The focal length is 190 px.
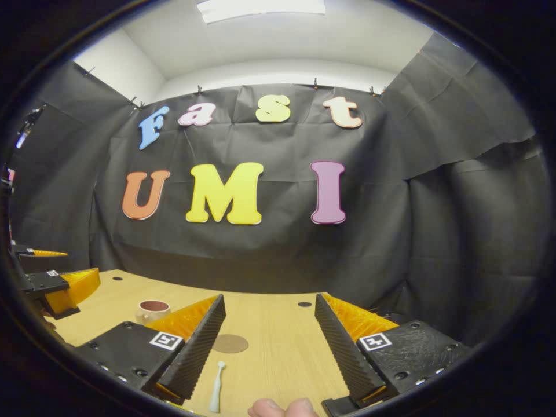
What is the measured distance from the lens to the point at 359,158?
808 mm

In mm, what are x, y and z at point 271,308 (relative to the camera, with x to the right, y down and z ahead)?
(-20, 407, 575)

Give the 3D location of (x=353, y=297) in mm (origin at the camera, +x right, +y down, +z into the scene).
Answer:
(331, 436, 677)

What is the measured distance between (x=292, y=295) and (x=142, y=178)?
1.09 meters

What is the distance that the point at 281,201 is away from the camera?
0.80 meters

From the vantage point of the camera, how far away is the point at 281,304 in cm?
61.5

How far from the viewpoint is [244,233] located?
777mm

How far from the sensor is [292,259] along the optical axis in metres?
0.75

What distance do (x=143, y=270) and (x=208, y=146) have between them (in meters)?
0.84

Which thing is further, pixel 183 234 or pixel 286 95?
pixel 286 95

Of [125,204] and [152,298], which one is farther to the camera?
[125,204]

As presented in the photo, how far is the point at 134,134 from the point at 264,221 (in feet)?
4.25

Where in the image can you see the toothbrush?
(216, 394)

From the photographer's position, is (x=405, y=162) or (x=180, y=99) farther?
(x=180, y=99)

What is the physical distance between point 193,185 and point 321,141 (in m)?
0.69

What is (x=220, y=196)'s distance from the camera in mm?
832

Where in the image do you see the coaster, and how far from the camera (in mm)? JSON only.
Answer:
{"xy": [230, 343], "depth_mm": 323}

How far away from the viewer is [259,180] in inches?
33.11

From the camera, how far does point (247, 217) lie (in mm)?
796
